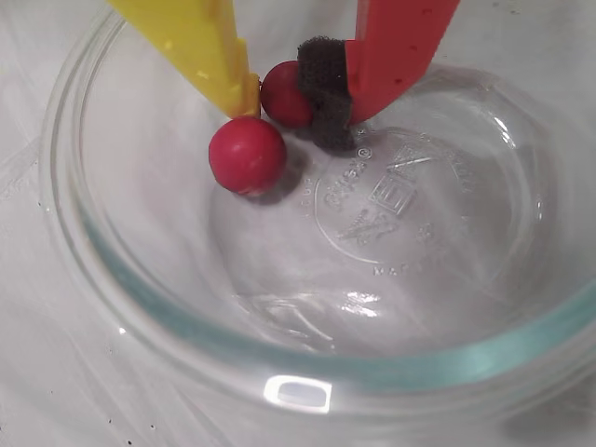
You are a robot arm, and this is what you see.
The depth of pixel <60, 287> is 10.8cm.
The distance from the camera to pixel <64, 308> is 10.7cm.
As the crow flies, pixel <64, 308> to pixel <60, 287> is 1.0cm.
